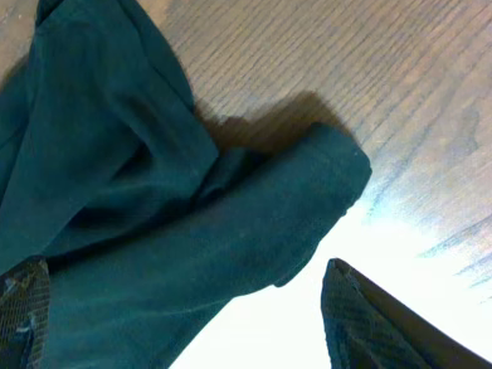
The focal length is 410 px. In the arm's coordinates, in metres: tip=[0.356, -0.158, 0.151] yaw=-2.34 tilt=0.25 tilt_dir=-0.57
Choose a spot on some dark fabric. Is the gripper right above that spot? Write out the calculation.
Dark fabric: at (91, 180)
Where the gripper would land: (200, 158)
Error right in the image ≈ -0.062 m
Error up in the image ≈ -0.014 m
Image right, in the arm's axes = (cos(yaw), sin(yaw)) = (cos(-2.34), sin(-2.34)) = (-0.696, -0.718)
Image up, in the arm's axes = (-sin(yaw), cos(yaw)) = (0.718, -0.696)
Move = error right · image right + error up · image up = -0.062 · (-0.696, -0.718) + (-0.014) · (0.718, -0.696) = (0.033, 0.054) m
Target = tip + move = (0.356, -0.158) + (0.033, 0.054) = (0.389, -0.104) m
Length of the move = √(0.033² + 0.054²) = 0.063 m
Lined up (within 0.02 m)? 0.063 ≥ 0.02, so no
